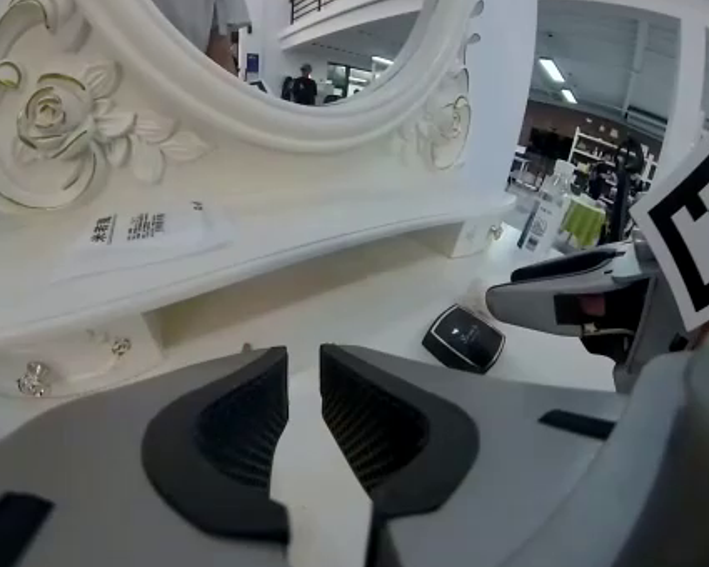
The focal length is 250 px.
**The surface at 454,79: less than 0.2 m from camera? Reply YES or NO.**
NO

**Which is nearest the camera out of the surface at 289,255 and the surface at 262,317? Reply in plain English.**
The surface at 289,255, it seems.

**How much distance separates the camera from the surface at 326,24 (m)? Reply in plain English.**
I'd estimate 2.894 m.

